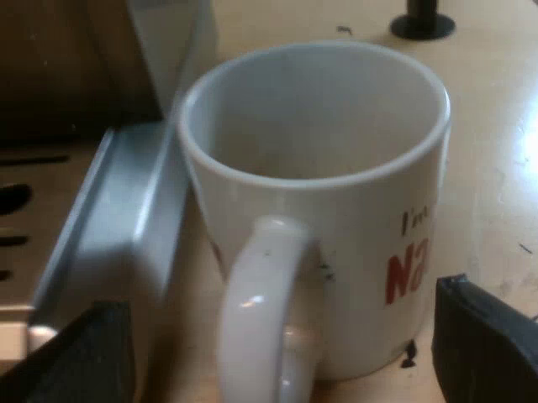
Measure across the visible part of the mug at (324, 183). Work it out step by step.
Physical size ≈ 12.4 cm
Endpoints: (302, 44), (356, 376)
Apparent size = √((356 - 302)² + (376 - 44)²) = 336 px
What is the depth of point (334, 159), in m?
0.21
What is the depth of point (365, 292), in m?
0.16
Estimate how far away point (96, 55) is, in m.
0.23
